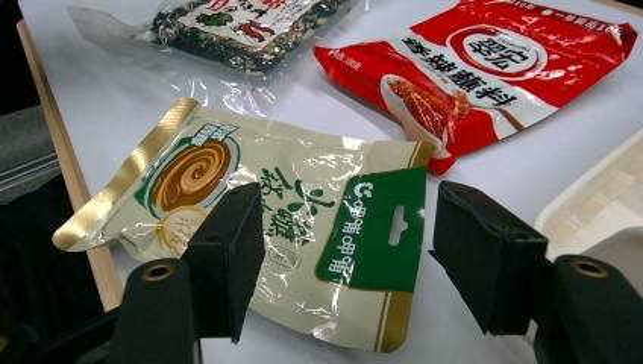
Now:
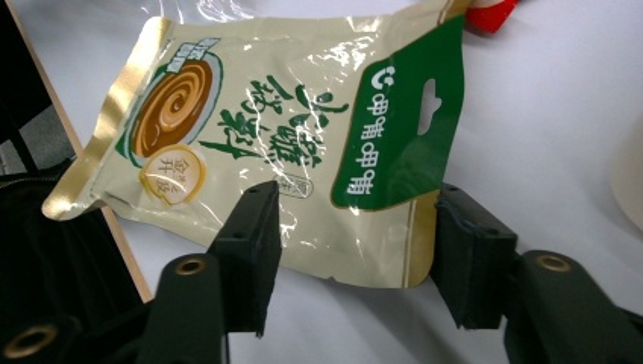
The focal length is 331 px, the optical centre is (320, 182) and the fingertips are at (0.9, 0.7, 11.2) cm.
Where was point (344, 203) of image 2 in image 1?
[325, 277]
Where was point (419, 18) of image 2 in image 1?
[394, 154]
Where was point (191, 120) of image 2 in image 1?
[209, 189]
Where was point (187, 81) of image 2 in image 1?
[208, 155]
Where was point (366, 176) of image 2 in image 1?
[344, 260]
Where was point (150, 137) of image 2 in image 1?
[171, 195]
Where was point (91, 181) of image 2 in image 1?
[105, 221]
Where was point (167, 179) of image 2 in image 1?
[180, 233]
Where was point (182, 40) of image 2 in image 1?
[206, 120]
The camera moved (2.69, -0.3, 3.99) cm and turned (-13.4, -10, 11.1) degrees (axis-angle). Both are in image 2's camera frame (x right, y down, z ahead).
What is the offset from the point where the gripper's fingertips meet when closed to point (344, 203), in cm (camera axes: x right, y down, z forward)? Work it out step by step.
In image 1: (325, 277)
Lens distortion: small
With the camera's turn undone = (325, 277) rotated by (13.4, 10, -11.1) degrees = (393, 190)
Parallax in x = 393 - 344 = 49 px
Pixels from centre = 393 - 320 = 73 px
Depth = (focal length · move right - pixels from centre · move ahead) / parallax = (331 · 2.69 - 73 · 3.99) / 49 = (890.39 - 291.27) / 49 = 599.12 / 49 = 12.2 cm
Right of the camera = (x - centre x) · depth / focal length = (344 - 320) · 12.2 / 331 = 0.9 cm
Down from the camera = (y - centre y) · depth / focal length = (203 - 182) · 12.2 / 331 = 0.8 cm
From the fingertips = (right, down, depth) - fingertips = (0.9, 0.8, 12.2) - (0.9, 0.7, 11.2) = (0.0, 0.1, 1.0) cm
Would the fingertips close on that exact spot? maybe
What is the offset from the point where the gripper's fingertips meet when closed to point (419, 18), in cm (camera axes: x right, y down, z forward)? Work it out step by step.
In image 1: (394, 154)
Lens distortion: small
With the camera's turn undone = (394, 154) rotated by (13.4, 10, -11.1) degrees = (448, 47)
Parallax in x = 448 - 419 = 29 px
Pixels from centre = 448 - 320 = 128 px
Depth = (focal length · move right - pixels from centre · move ahead) / parallax = (331 · 2.69 - 128 · 3.99) / 29 = (890.39 - 510.72) / 29 = 379.67 / 29 = 13.1 cm
Right of the camera = (x - centre x) · depth / focal length = (419 - 320) · 13.1 / 331 = 3.9 cm
Down from the camera = (y - centre y) · depth / focal length = (18 - 182) · 13.1 / 331 = -6.5 cm
From the fingertips = (right, down, depth) - fingertips = (3.9, -6.5, 13.1) - (0.9, 0.7, 11.2) = (3.0, -7.2, 1.9) cm
Would the fingertips close on that exact spot? no
